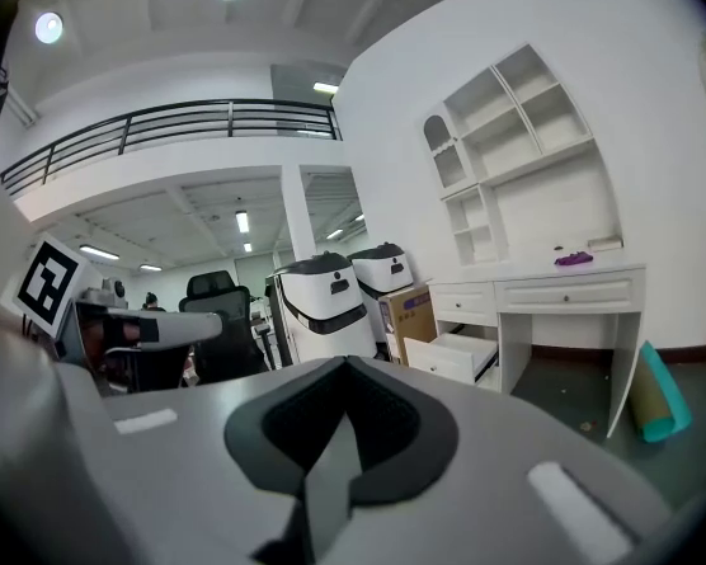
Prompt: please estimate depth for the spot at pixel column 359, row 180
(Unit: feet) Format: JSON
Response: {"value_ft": 7.4}

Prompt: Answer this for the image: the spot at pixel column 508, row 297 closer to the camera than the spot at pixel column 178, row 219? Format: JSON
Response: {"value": true}

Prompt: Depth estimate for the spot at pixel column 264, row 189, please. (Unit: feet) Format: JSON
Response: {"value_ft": 8.7}

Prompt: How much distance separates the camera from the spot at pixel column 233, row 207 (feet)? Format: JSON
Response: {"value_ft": 9.5}

